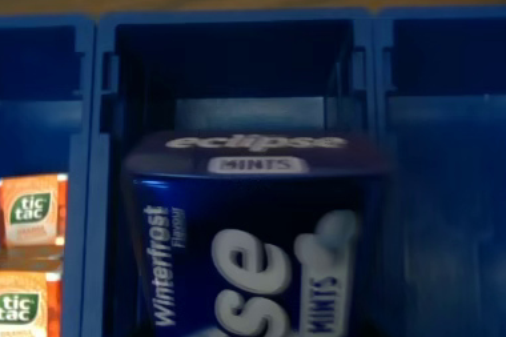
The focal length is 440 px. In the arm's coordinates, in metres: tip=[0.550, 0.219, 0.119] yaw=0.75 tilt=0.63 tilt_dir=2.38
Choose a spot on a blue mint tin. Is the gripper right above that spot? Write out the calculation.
Blue mint tin: pixel (258, 267)
Spot straight below the gripper: (269, 312)
Gap right in the picture ≈ 0.000 m
Gap up in the picture ≈ 0.013 m
Picture right, in the arm's axes = (cos(yaw), sin(yaw)) = (cos(0.75), sin(0.75)) = (0.732, 0.682)
Picture up, in the arm's axes = (-sin(yaw), cos(yaw)) = (-0.682, 0.732)
Move = gap right · picture right + gap up · picture up = 0.000 · (0.732, 0.682) + 0.013 · (-0.682, 0.732) = (-0.009, 0.010) m
Target = tip + move = (0.550, 0.219) + (-0.009, 0.010) = (0.541, 0.229) m
Distance to move = √((-0.009)² + 0.010²) = 0.013 m
Lined up (within 0.02 m)? 0.013 < 0.02, so yes
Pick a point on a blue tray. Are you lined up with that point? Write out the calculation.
Blue tray: pixel (369, 27)
Spot straight below the gripper: (269, 312)
Gap right in the picture ≈ 0.031 m
Gap up in the picture ≈ 0.092 m
Picture right, in the arm's axes = (cos(yaw), sin(yaw)) = (cos(0.75), sin(0.75)) = (0.732, 0.682)
Picture up, in the arm's axes = (-sin(yaw), cos(yaw)) = (-0.682, 0.732)
Move = gap right · picture right + gap up · picture up = 0.031 · (0.732, 0.682) + 0.092 · (-0.682, 0.732) = (-0.040, 0.088) m
Target = tip + move = (0.550, 0.219) + (-0.040, 0.088) = (0.510, 0.307) m
Distance to move = √((-0.040)² + 0.088²) = 0.097 m
Lined up (within 0.02 m)? 0.097 ≥ 0.02, so no
